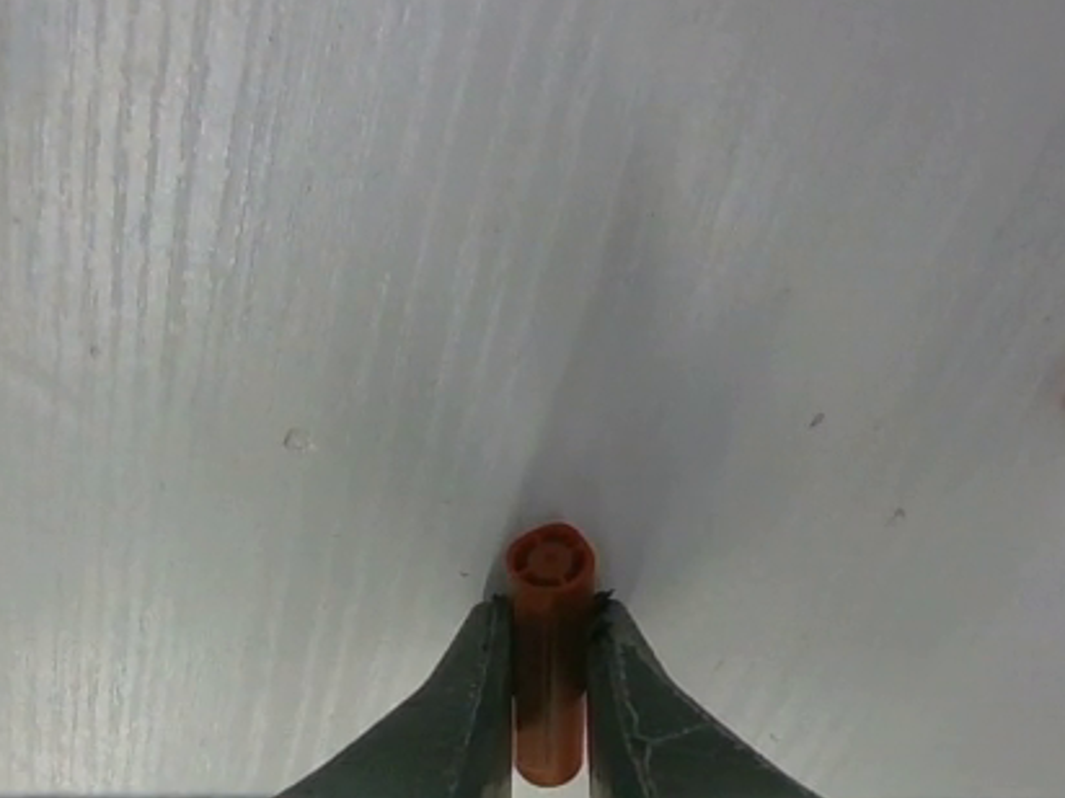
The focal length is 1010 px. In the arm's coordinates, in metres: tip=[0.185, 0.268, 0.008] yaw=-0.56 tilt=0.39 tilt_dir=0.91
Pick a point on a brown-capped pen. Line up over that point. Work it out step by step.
Brown-capped pen: at (549, 561)
Going straight down, the gripper lands at: (551, 612)
Offset right in the picture ≈ -0.001 m
Offset up in the picture ≈ 0.013 m
Picture right, in the arm's axes = (cos(yaw), sin(yaw)) = (cos(-0.56), sin(-0.56)) = (0.847, -0.531)
Picture up, in the arm's axes = (-sin(yaw), cos(yaw)) = (0.531, 0.847)
Move = offset right × picture right + offset up × picture up = -0.001 × (0.847, -0.531) + 0.013 × (0.531, 0.847) = (0.006, 0.012) m
Goal = tip + move = (0.185, 0.268) + (0.006, 0.012) = (0.191, 0.280) m
Length of the move = √(0.006² + 0.012²) = 0.013 m
Lined up before the move (within 0.02 m)? 0.013 < 0.02, so yes
